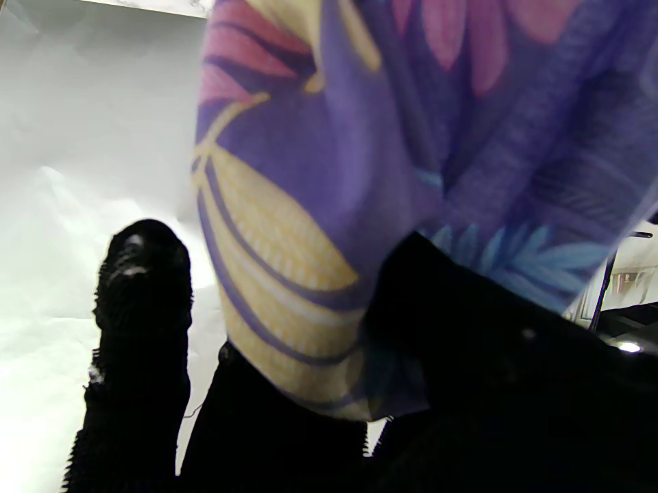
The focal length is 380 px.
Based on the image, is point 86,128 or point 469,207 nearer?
point 469,207

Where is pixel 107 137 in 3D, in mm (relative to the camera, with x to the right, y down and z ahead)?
(-314, -154, 506)

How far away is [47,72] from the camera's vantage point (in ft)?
1.488

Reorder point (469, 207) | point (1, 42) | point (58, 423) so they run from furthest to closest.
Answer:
point (58, 423) → point (1, 42) → point (469, 207)

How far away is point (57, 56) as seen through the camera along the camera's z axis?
459 millimetres

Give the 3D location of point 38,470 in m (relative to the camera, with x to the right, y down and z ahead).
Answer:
(-0.496, 0.384, 0.589)

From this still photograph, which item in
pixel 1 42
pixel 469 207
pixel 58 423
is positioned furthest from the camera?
pixel 58 423

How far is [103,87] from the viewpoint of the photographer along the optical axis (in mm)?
495

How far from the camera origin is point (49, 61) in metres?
0.454

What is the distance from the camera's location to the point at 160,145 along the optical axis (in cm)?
56.2

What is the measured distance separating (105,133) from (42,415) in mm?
470

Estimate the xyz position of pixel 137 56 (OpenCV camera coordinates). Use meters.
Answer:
(-0.276, -0.275, 0.519)

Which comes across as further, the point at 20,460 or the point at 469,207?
the point at 20,460

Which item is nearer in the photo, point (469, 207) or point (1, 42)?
point (469, 207)

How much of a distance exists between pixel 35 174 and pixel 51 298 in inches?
7.28

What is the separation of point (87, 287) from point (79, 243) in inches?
2.96

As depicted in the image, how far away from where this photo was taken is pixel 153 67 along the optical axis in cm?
53.5

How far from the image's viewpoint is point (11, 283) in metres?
0.476

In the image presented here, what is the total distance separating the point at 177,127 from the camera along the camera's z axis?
1.892 feet

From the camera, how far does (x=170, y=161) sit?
1.894ft

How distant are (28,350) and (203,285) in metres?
0.282

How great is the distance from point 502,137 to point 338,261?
5.9 cm

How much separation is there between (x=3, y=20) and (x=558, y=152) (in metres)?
0.612
